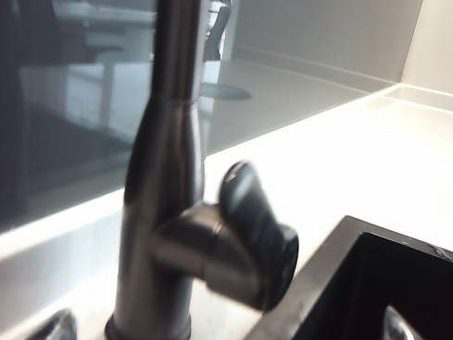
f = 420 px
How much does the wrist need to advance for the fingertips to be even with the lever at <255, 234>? Looks like 5.2 cm.
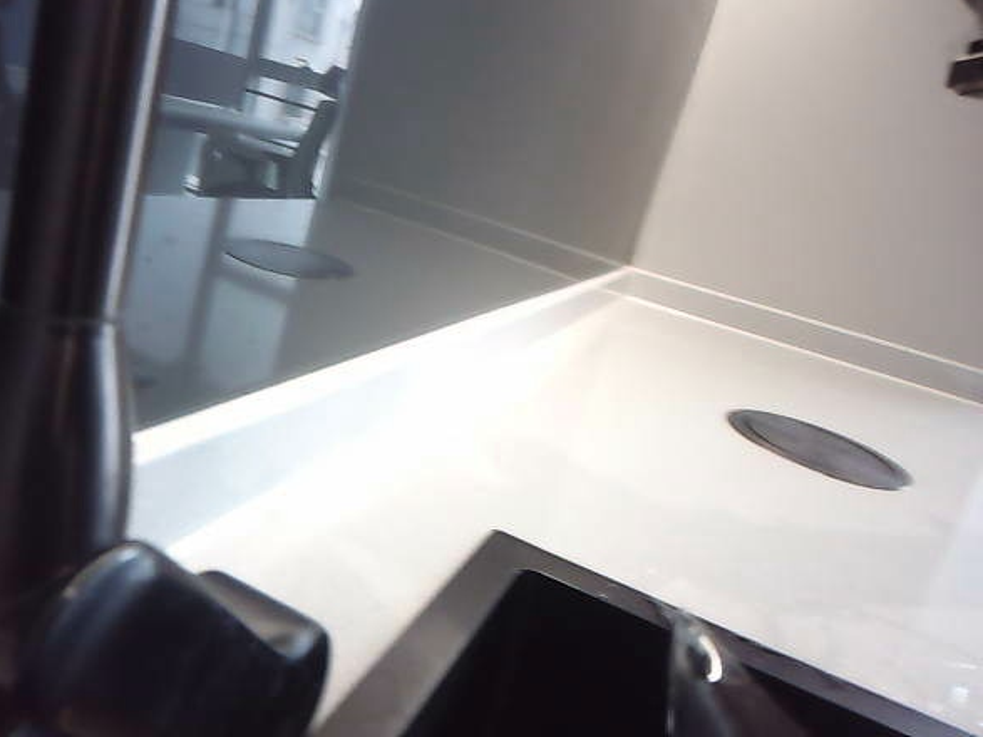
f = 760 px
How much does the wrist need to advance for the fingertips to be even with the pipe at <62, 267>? Looks like 7.7 cm.
